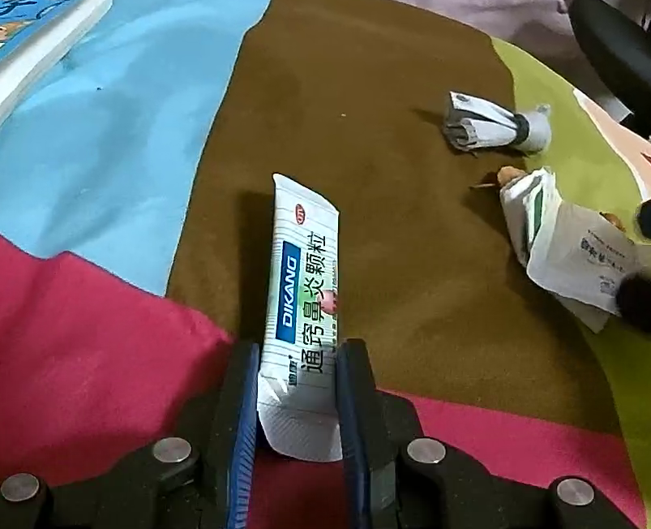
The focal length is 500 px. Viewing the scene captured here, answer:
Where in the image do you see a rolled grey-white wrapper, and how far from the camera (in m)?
(494,124), 0.217 m

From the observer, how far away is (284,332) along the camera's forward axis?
0.124 metres

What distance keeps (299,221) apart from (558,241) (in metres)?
0.105

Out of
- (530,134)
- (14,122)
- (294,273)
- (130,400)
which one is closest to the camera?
(130,400)

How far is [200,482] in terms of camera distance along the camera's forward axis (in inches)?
3.00

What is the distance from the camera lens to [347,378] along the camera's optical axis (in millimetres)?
107

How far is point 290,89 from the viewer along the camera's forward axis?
20.6cm

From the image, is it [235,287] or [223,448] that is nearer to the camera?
[223,448]

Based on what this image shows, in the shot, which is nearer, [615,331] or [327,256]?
[327,256]

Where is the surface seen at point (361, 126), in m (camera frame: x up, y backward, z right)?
(0.056, -0.200, 0.015)

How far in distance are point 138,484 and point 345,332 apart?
7.8 centimetres

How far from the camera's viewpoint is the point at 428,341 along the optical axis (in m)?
0.144

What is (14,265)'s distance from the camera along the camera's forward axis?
0.392 ft

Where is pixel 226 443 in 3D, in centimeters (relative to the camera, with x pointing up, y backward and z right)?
(-3.2, -8.3, -1.7)

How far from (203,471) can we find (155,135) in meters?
0.127

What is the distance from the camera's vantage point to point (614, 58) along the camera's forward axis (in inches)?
25.68

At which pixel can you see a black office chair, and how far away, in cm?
[639,64], 63.0 cm

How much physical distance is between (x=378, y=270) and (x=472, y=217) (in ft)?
0.184

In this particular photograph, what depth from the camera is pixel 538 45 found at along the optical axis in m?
1.001
